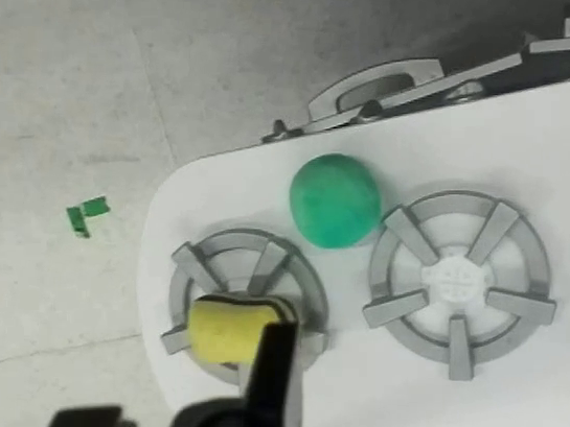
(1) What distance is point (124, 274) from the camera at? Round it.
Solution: approximately 125 cm
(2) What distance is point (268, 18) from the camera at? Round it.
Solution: approximately 108 cm
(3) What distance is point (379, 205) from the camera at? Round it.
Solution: approximately 56 cm
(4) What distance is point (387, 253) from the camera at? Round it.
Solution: approximately 58 cm
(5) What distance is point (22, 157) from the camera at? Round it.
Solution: approximately 127 cm
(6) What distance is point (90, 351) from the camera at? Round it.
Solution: approximately 131 cm
